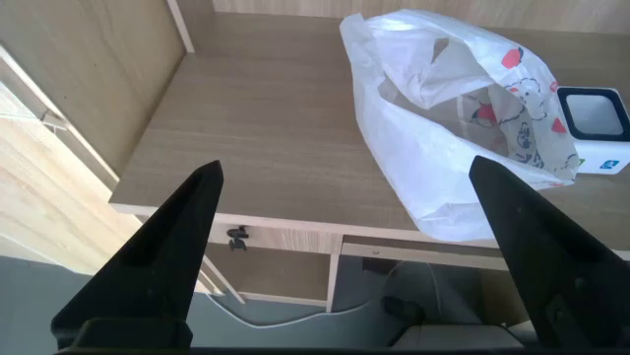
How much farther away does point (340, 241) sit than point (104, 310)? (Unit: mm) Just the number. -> 430
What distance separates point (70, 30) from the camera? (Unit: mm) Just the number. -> 376
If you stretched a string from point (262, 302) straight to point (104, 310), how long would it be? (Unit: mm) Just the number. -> 1044
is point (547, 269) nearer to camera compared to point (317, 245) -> yes
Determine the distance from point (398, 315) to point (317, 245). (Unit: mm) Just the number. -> 648
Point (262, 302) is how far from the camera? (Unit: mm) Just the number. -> 1048
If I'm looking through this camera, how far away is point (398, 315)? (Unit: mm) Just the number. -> 1027
